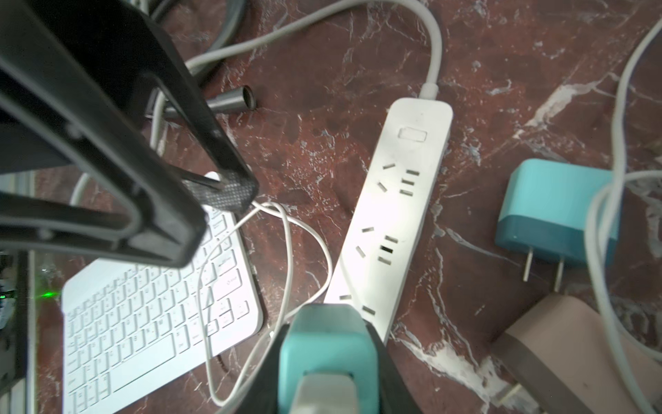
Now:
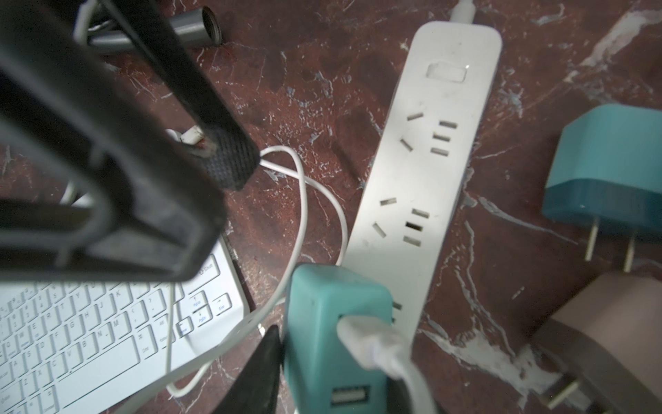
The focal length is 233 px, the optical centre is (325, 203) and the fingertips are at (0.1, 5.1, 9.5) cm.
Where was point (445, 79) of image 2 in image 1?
[411, 139]
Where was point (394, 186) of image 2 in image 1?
[372, 218]
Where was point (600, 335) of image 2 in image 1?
[532, 344]
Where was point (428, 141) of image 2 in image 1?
[398, 185]
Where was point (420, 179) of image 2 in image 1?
[391, 213]
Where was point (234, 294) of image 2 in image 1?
[252, 302]
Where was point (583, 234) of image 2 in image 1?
[525, 260]
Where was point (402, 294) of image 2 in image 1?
[375, 303]
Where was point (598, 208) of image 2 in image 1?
[528, 239]
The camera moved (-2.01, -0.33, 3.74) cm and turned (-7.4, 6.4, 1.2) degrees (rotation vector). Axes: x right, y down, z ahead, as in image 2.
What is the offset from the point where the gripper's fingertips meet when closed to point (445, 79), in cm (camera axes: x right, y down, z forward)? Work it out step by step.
In image 1: (411, 139)
Lens distortion: small
With the camera's turn undone = (411, 139) rotated by (7.4, -6.4, -1.2) degrees = (384, 107)
Shift in x = 384 - 445 = -61 px
Pixels from centre = 384 - 325 = 59 px
Depth = (focal length * move right - pixels from centre * move ahead) / shift = (233 * (-2.01) - 59 * 3.74) / (-61) = (-468.33 - 220.66) / (-61) = -688.99 / (-61) = 11.3 cm
Right of the camera ≈ 5.9 cm
Down from the camera ≈ -5.6 cm
From the fingertips = (right, down, depth) - fingertips = (5.9, -5.6, 11.3) - (0.1, 5.1, 9.5) = (5.8, -10.7, 1.8) cm
Is that point where the fingertips would close? no
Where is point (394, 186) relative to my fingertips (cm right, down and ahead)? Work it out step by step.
In image 1: (372, 218)
Lens distortion: small
With the camera's turn undone = (372, 218) rotated by (7.4, -6.4, -1.2) degrees = (345, 187)
Shift in x = 345 - 394 = -49 px
Pixels from centre = 345 - 325 = 20 px
Depth = (focal length * move right - pixels from centre * move ahead) / shift = (233 * (-2.01) - 20 * 3.74) / (-49) = (-468.33 - 74.8) / (-49) = -543.13 / (-49) = 11.1 cm
Right of the camera = (x - centre x) * depth / focal length = (394 - 325) * 11.1 / 233 = 3.3 cm
Down from the camera = (y - centre y) * depth / focal length = (186 - 203) * 11.1 / 233 = -0.8 cm
From the fingertips = (right, down, depth) - fingertips = (3.3, -0.8, 11.1) - (0.1, 5.1, 9.5) = (3.2, -5.9, 1.6) cm
Is that point where the fingertips would close? no
